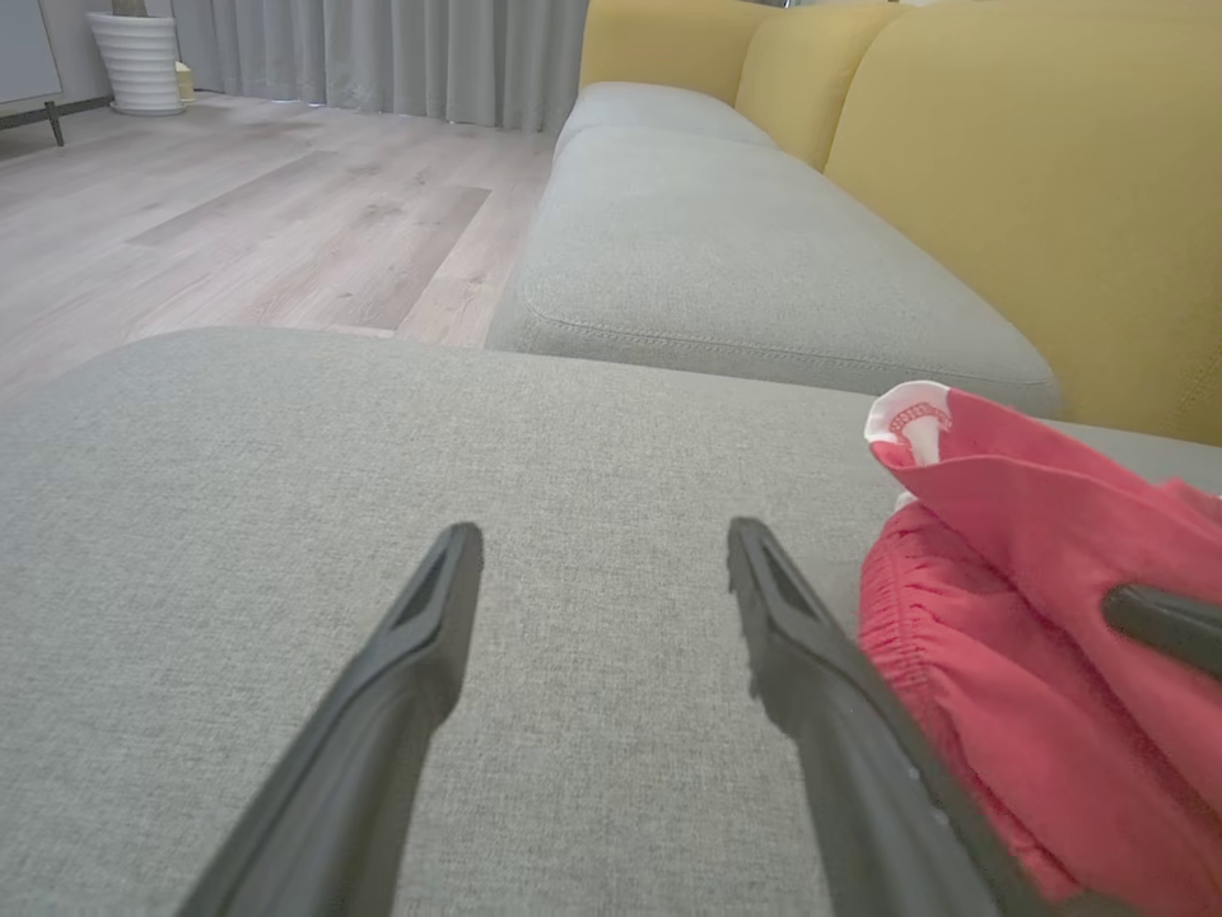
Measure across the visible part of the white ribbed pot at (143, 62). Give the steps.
True size ≈ 27.8 cm
Endpoints: (106, 66), (176, 59)
Size in pixels = sqrt((176 - 106)^2 + (66 - 59)^2) = 70 px
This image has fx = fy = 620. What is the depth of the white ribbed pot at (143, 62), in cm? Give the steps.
Distance = focal length * true size / size in pixels = 620 * 27.8 / 70 = 246.2 cm
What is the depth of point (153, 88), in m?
2.539
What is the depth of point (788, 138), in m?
1.656
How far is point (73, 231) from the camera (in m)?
1.455
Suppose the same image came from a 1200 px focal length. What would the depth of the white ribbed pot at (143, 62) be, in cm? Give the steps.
Distance = focal length * true size / size in pixels = 1200 * 27.8 / 70 = 476.6 cm
